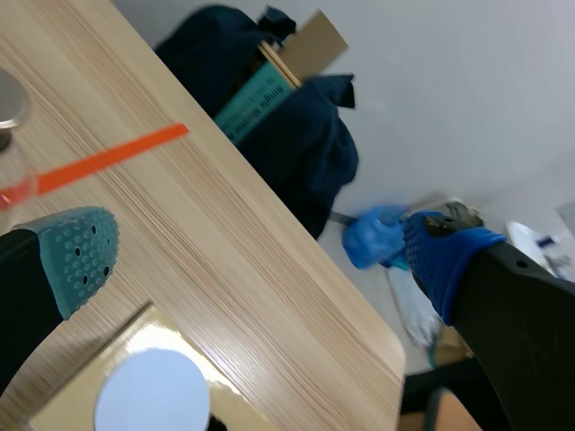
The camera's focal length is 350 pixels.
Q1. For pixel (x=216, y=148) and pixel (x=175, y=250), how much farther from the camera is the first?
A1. approx. 13.5 centimetres

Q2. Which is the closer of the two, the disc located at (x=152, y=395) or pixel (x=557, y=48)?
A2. the disc located at (x=152, y=395)

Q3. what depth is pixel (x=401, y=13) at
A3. approx. 101.5 centimetres

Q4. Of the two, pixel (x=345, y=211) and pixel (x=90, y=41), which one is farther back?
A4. pixel (x=345, y=211)

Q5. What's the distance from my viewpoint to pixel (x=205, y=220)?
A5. approx. 45.7 centimetres

